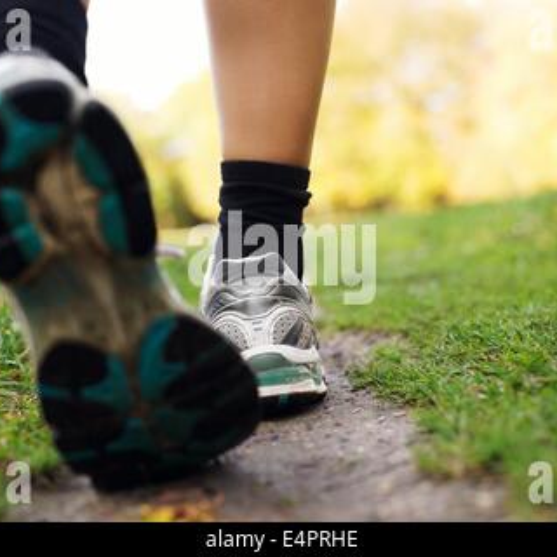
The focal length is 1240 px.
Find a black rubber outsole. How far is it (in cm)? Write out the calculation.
Position in the image: (77, 376)
Opposite edges: (4, 91), (181, 474)
Span in pixels = sqrt((181 - 4)**2 + (474 - 91)**2) = 422 px
Physical span ~ 23.0 cm
Depth = focal length * physical span / span in pixels = 1240 * 23.0 / 422 = 67.6 cm
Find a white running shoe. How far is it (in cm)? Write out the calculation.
Position in the image: (267, 326)
Opposite edges: (230, 260), (308, 402)
Span in pixels = sqrt((308 - 230)**2 + (402 - 260)**2) = 162 px
Physical span ~ 11.4 cm
Depth = focal length * physical span / span in pixels = 1240 * 11.4 / 162 = 87.3 cm
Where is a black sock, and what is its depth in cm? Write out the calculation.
Position in the image: (263, 208)
Opposite edges: (258, 162), (267, 251)
Span in pixels = sqrt((267 - 258)**2 + (251 - 162)**2) = 89 px
Physical span ~ 6.5 cm
Depth = focal length * physical span / span in pixels = 1240 * 6.5 / 89 = 90.6 cm
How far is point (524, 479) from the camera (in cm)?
65.1
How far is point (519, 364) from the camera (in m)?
0.84
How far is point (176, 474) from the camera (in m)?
0.72
